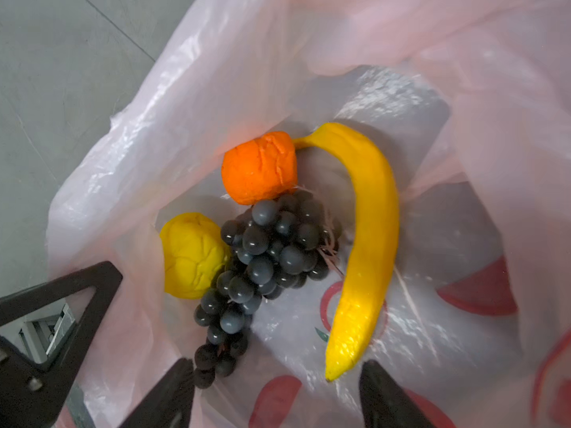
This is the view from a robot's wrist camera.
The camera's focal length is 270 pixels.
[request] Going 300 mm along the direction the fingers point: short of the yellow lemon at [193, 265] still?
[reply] No.
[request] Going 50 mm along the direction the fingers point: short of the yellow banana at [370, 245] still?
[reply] Yes.
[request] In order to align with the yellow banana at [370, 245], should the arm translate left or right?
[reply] right
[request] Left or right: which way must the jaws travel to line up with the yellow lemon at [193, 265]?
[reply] left
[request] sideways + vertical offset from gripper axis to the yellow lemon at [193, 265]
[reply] Left: 66 mm, down: 43 mm.
